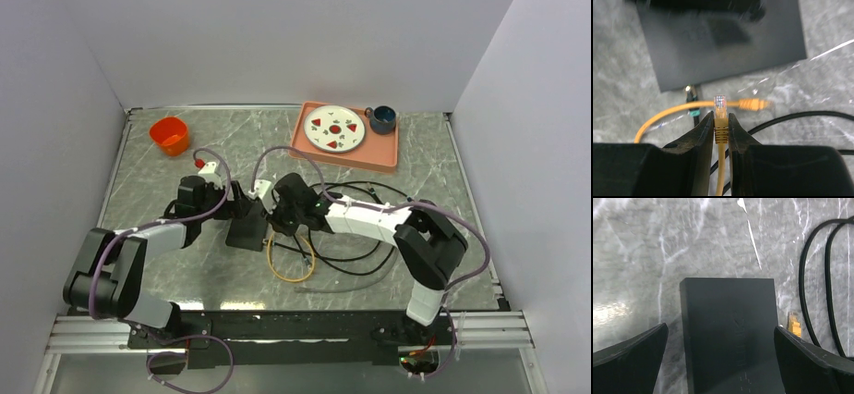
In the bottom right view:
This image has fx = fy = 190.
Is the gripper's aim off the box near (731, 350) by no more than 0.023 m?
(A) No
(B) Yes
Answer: A
